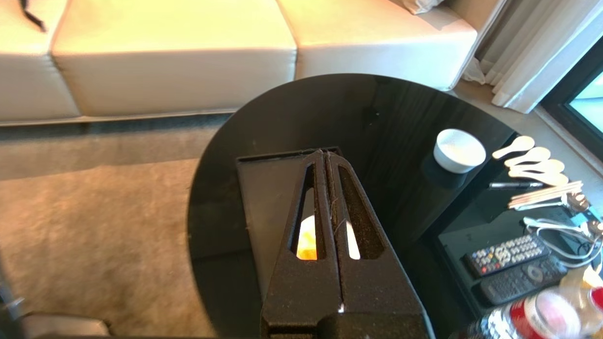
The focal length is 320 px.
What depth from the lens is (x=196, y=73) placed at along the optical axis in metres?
1.094

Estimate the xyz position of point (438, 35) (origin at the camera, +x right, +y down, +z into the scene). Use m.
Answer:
(0.553, -0.542, 1.268)

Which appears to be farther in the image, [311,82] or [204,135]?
[204,135]

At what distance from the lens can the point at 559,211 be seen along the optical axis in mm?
748

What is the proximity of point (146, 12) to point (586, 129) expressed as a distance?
2.010 metres

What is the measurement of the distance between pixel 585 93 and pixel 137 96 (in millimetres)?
2044

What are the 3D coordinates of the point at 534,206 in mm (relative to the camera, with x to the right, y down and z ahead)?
(562, 90, 751)

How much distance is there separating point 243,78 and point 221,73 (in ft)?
0.273

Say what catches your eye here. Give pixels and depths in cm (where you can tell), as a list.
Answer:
- dish (306, 238)
- cream leather sofa (172, 49): 100.8 cm
- tray (265, 191): 66.7 cm
- round glossy black glass table (357, 113)
- twin white bowl (459, 150): 80.8 cm

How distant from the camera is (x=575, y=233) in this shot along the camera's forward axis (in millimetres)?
708

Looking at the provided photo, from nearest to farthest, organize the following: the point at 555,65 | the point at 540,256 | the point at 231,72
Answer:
the point at 540,256, the point at 231,72, the point at 555,65

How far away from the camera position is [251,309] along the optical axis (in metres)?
0.516

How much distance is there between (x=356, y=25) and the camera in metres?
1.258

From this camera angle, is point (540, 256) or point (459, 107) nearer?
point (540, 256)

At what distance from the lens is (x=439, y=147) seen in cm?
78.1

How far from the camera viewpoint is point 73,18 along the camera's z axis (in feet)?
3.380

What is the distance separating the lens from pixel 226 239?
1.936 ft

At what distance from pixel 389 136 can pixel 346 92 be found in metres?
0.195
